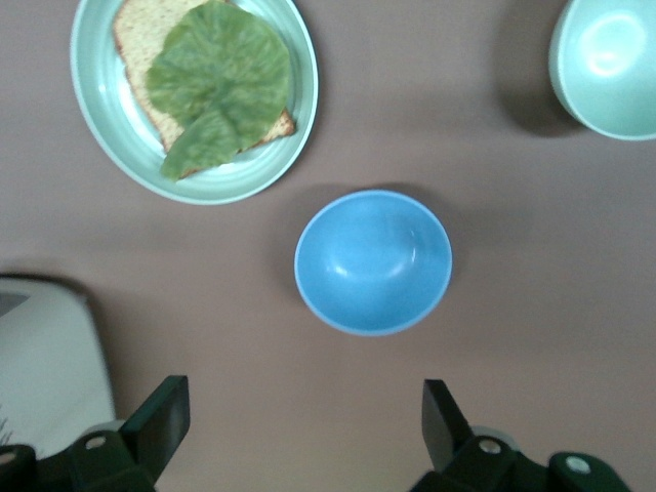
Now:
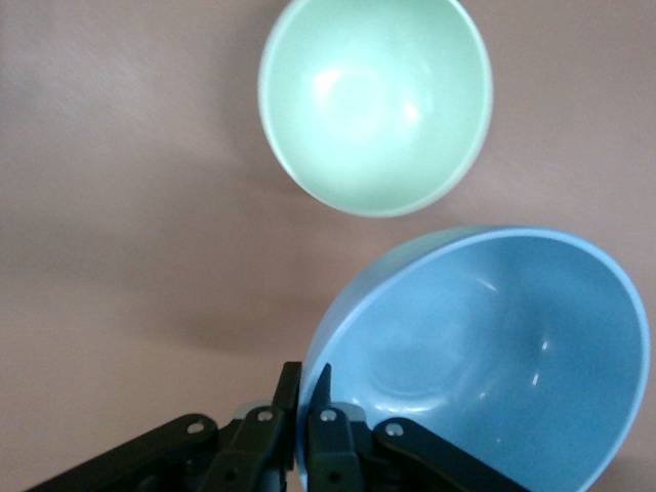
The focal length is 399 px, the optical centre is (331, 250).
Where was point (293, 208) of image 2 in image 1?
[558, 147]
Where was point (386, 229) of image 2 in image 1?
[642, 145]
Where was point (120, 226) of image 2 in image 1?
[429, 191]
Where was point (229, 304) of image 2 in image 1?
[512, 234]
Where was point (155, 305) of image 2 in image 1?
[458, 244]
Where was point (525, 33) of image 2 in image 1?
out of view
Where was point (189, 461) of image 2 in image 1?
on the gripper
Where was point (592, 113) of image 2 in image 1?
out of view
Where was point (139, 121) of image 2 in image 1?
[436, 110]
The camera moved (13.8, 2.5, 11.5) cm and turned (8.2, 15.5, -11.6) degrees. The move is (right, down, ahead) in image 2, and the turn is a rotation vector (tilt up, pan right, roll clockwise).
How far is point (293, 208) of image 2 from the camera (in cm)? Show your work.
Same point in image 1: (558, 147)
Lens distortion: small
Without the rotation = (558, 147) rotated by (-8.2, -15.5, 11.6) degrees = (438, 245)
Parallax in x = 438 - 293 = 145 px
Pixels from centre = 438 - 331 = 107 px
Depth = (focal length * move right - pixels from centre * move ahead) / parallax = (399 * 13.8 - 107 * 11.5) / 145 = (5506.2 - 1230.5) / 145 = 4275.7 / 145 = 29.5 cm
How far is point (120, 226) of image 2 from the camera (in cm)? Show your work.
Same point in image 1: (429, 191)
Lens distortion: small
Without the rotation = (429, 191) rotated by (-8.2, -15.5, 11.6) degrees = (323, 259)
Parallax in x = 323 - 120 = 203 px
Pixels from centre = 323 - 331 = -8 px
Depth = (focal length * move right - pixels from centre * move ahead) / parallax = (399 * 13.8 - (-8) * 11.5) / 203 = (5506.2 - (-92)) / 203 = 5598.2 / 203 = 27.6 cm
